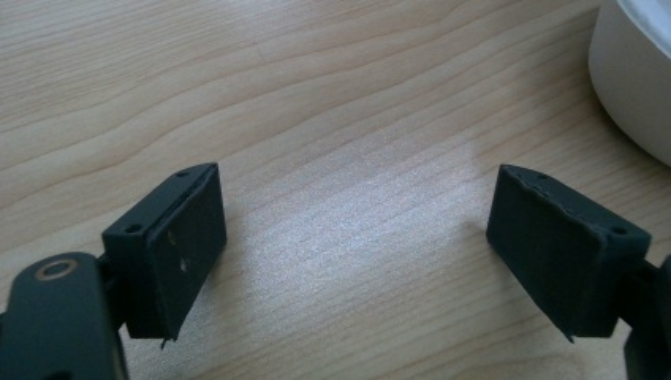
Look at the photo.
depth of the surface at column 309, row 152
117 mm
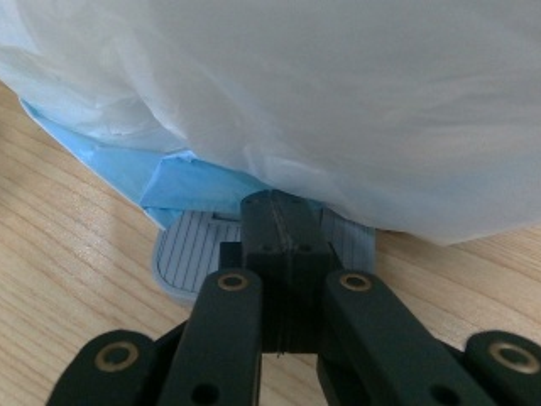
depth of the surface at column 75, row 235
129 mm
